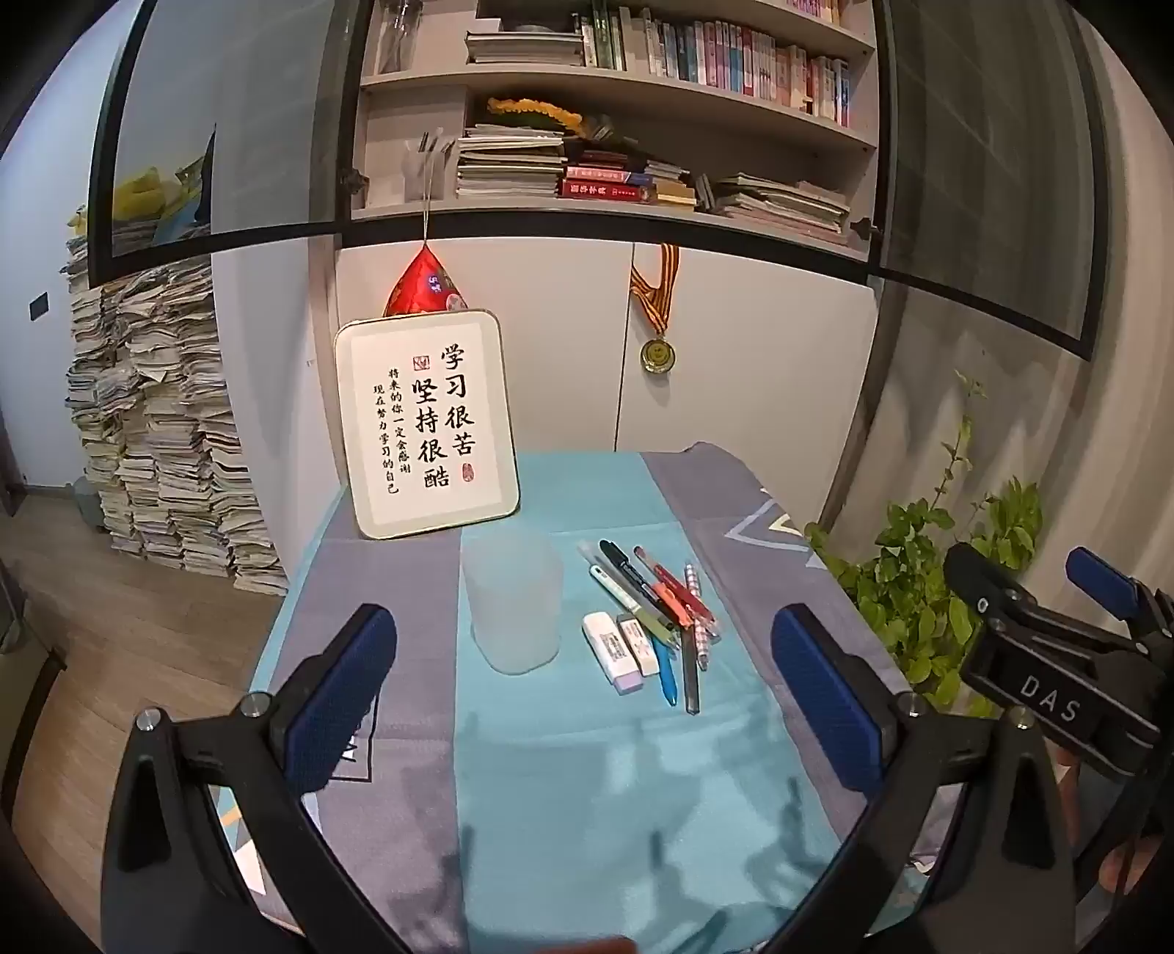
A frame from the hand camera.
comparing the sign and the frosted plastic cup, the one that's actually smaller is the frosted plastic cup.
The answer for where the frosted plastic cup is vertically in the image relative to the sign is down.
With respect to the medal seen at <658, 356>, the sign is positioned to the left in the frame.
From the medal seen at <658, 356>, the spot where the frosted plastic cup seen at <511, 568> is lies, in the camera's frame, 7.2 inches left, 11.3 inches down and 16.9 inches back.
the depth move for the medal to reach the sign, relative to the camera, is closer
